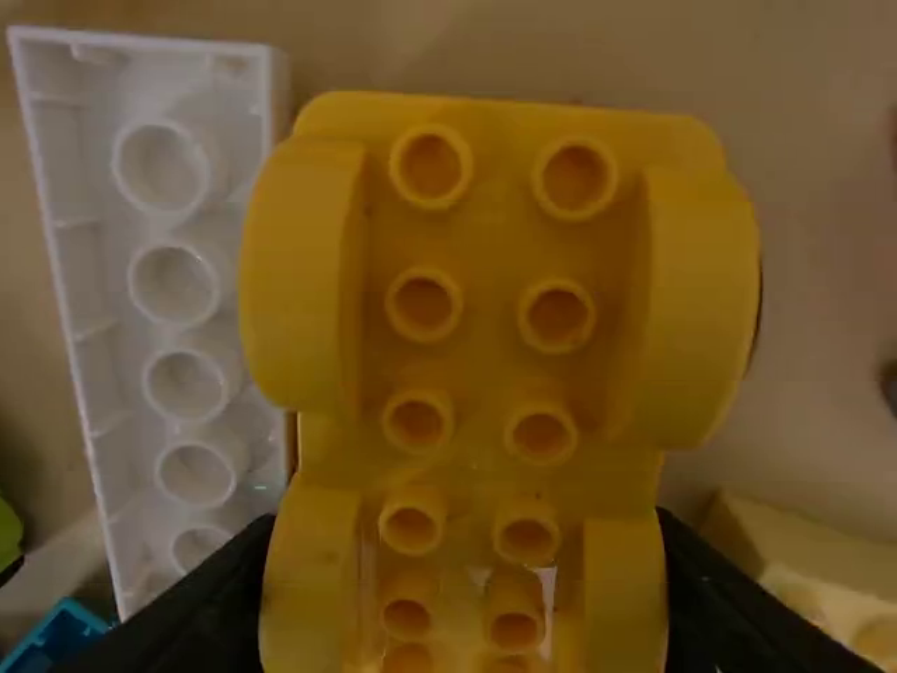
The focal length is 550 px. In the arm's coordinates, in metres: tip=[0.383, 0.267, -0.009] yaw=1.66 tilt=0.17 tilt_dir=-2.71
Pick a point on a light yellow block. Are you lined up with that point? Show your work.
Light yellow block: pixel (827, 581)
Spot straight below the gripper: (463, 540)
Offset right in the image ≈ 0.057 m
Offset up in the image ≈ 0.000 m
Image right, in the arm's axes = (cos(yaw), sin(yaw)) = (cos(1.66), sin(1.66)) = (-0.089, 0.996)
Image up, in the arm's axes = (-sin(yaw), cos(yaw)) = (-0.996, -0.089)
Move = offset right · image right + offset up · image up = 0.057 · (-0.089, 0.996) + 0.000 · (-0.996, -0.089) = (-0.005, 0.057) m
New position = tip + move = (0.383, 0.267) + (-0.005, 0.057) = (0.378, 0.324) m
Distance to move = √((-0.005)² + 0.057²) = 0.057 m
Lined up (within 0.02 m)? 0.057 ≥ 0.02, so no
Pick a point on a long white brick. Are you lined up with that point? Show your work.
Long white brick: pixel (175, 288)
Spot straight below the gripper: (463, 540)
Offset right in the image ≈ -0.042 m
Offset up in the image ≈ 0.045 m
Image right, in the arm's axes = (cos(yaw), sin(yaw)) = (cos(1.66), sin(1.66)) = (-0.089, 0.996)
Image up, in the arm's axes = (-sin(yaw), cos(yaw)) = (-0.996, -0.089)
Move = offset right · image right + offset up · image up = -0.042 · (-0.089, 0.996) + 0.045 · (-0.996, -0.089) = (-0.041, -0.046) m
New position = tip + move = (0.383, 0.267) + (-0.041, -0.046) = (0.342, 0.221) m
Distance to move = √((-0.041)² + (-0.046)²) = 0.062 m
Lined up (within 0.02 m)? 0.062 ≥ 0.02, so no
